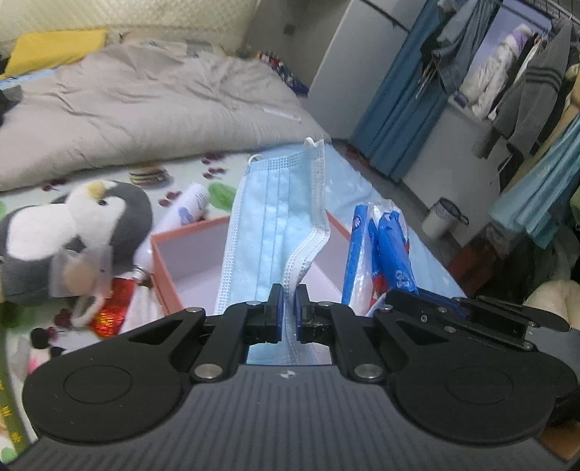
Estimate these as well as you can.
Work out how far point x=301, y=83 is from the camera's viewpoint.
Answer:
approximately 1.818 m
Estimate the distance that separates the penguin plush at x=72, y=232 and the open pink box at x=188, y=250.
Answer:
approximately 0.188 m
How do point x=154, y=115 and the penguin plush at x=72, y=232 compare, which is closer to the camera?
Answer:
the penguin plush at x=72, y=232
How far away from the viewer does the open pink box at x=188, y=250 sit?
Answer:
approximately 0.388 m
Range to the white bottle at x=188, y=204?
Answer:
approximately 0.477 m
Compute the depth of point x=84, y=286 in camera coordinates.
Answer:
approximately 0.296 m
